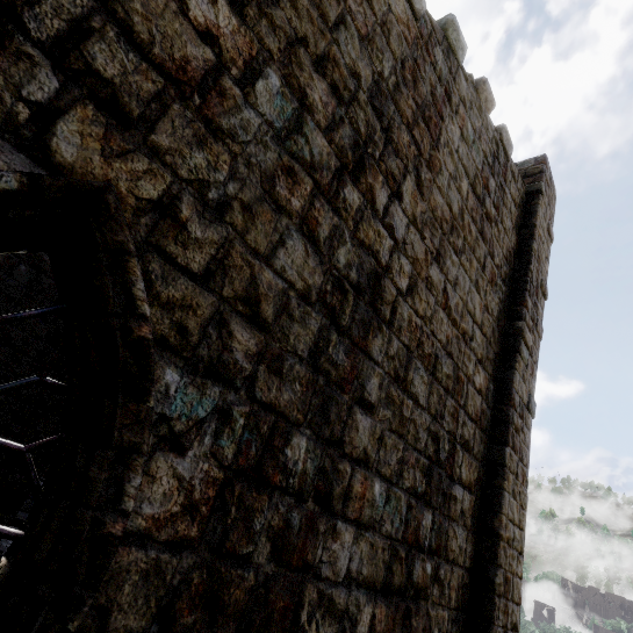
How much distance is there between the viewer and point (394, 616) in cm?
379

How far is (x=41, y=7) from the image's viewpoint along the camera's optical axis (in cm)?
176

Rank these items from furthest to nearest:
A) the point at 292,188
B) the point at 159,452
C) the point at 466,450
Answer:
the point at 466,450, the point at 292,188, the point at 159,452

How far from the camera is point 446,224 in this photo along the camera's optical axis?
17.5ft

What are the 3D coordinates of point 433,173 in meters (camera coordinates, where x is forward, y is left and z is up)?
(5.08, -1.60, 1.96)

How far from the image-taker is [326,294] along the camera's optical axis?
3328 millimetres

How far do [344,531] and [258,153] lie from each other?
323 cm

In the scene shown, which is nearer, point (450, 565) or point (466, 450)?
point (450, 565)

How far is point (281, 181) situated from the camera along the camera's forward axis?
2.95 m

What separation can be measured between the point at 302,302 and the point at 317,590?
2309 millimetres

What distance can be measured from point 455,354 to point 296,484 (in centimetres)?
334

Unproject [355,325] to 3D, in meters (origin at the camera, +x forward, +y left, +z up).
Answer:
(3.61, -0.38, -0.09)

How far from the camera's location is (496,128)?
24.3 ft

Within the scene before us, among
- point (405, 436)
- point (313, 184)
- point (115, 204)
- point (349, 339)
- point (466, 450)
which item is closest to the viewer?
point (115, 204)

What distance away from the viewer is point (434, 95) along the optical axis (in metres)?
5.20

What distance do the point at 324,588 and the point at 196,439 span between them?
5.95 feet

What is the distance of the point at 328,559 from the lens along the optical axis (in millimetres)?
3121

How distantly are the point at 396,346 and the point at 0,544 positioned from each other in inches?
442

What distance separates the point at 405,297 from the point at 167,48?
3237 mm

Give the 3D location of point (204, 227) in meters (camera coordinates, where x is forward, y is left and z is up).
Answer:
(2.42, 0.74, 0.59)

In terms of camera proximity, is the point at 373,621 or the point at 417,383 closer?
the point at 373,621

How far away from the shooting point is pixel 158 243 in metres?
2.18
